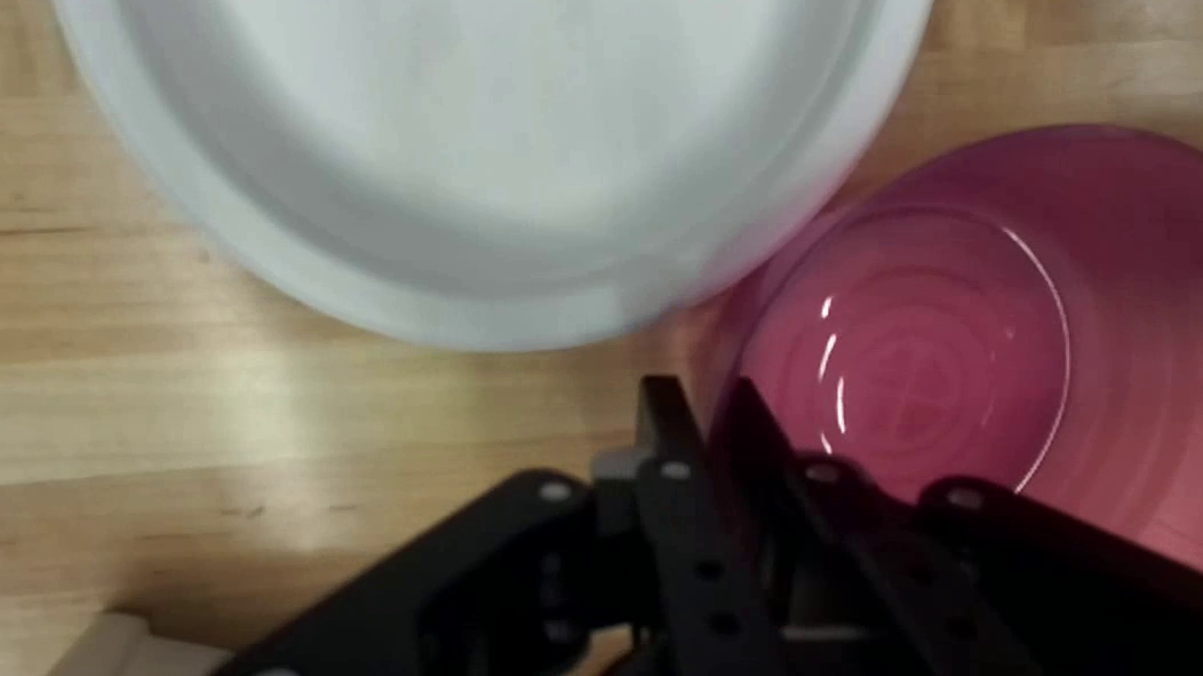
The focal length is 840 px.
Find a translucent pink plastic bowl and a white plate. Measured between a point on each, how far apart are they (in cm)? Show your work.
Translucent pink plastic bowl: pixel (1009, 326), depth ≈ 19.8 cm
White plate: pixel (495, 128), depth ≈ 16.8 cm
Difference in the image plane ≈ 12.6 cm
Depth difference = 19.8 − 16.8 = 3.0 cm
Straight-line distance = √(difference in the image plane² + depth difference²) = √(12.6² + 3.0²) = 13.0 cm
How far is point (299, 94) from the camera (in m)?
0.160
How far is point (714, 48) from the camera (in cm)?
17.0
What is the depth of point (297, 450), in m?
0.185
